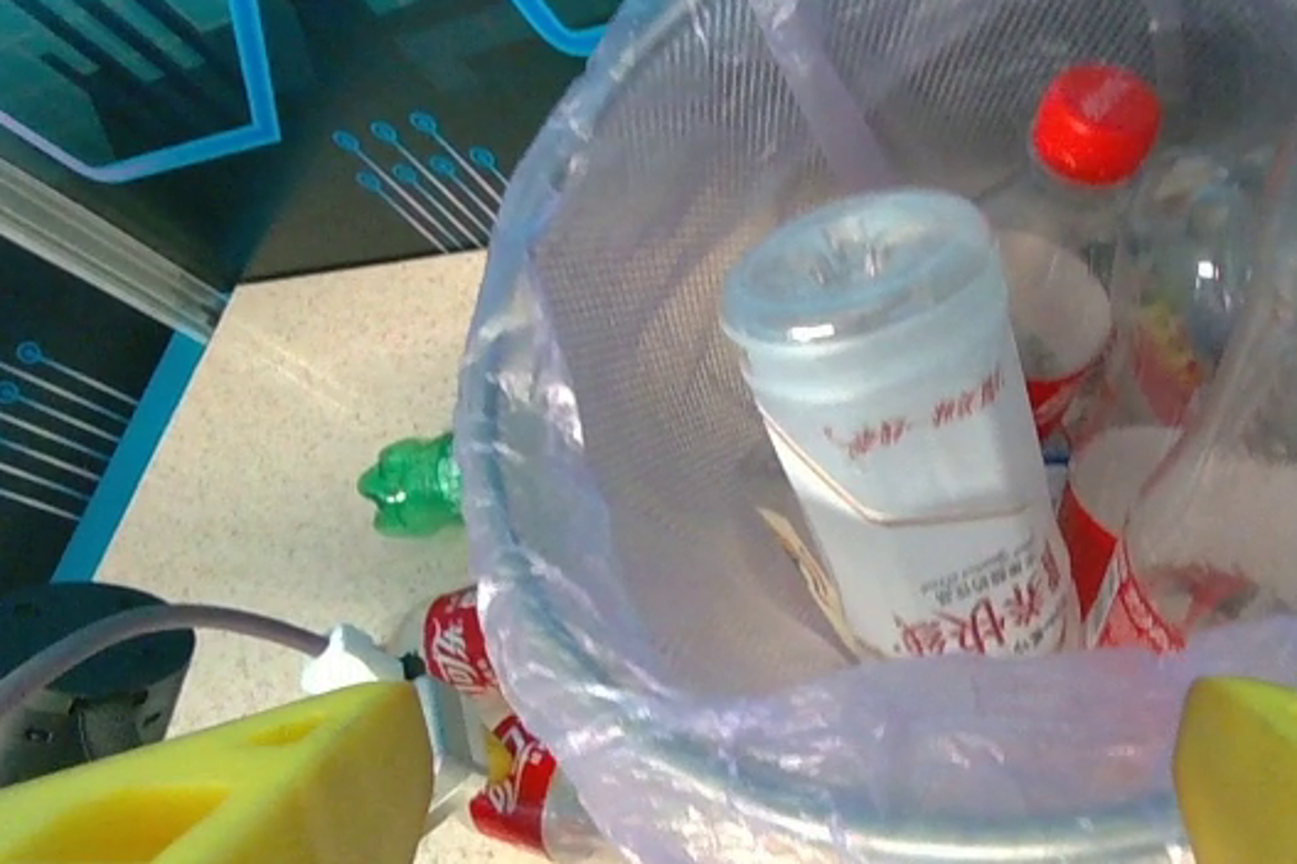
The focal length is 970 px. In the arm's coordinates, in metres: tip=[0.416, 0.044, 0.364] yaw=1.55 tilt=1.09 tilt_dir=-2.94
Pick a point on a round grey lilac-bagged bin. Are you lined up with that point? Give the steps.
Round grey lilac-bagged bin: pixel (857, 28)
Where the gripper would land, going straight down: (977, 827)
Error right in the image ≈ -0.019 m
Error up in the image ≈ 0.234 m
Image right, in the arm's axes = (cos(yaw), sin(yaw)) = (cos(1.55), sin(1.55)) = (0.021, 1.000)
Image up, in the arm's axes = (-sin(yaw), cos(yaw)) = (-1.000, 0.021)
Move = error right × image right + error up × image up = -0.019 × (0.021, 1.000) + 0.234 × (-1.000, 0.021) = (-0.234, -0.014) m
New position = tip + move = (0.416, 0.044) + (-0.234, -0.014) = (0.182, 0.030) m
Length of the move = √((-0.234)² + (-0.014)²) = 0.234 m
Lined up (within 0.02 m)? 0.234 ≥ 0.02, so no
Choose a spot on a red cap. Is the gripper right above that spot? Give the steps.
Red cap: pixel (1096, 126)
Where the gripper would land, going straight down: (977, 827)
Error right in the image ≈ 0.042 m
Error up in the image ≈ 0.162 m
Image right, in the arm's axes = (cos(yaw), sin(yaw)) = (cos(1.55), sin(1.55)) = (0.021, 1.000)
Image up, in the arm's axes = (-sin(yaw), cos(yaw)) = (-1.000, 0.021)
Move = error right × image right + error up × image up = 0.042 × (0.021, 1.000) + 0.162 × (-1.000, 0.021) = (-0.161, 0.045) m
New position = tip + move = (0.416, 0.044) + (-0.161, 0.045) = (0.255, 0.089) m
Length of the move = √((-0.161)² + 0.045²) = 0.167 m
Lined up (within 0.02 m)? 0.167 ≥ 0.02, so no
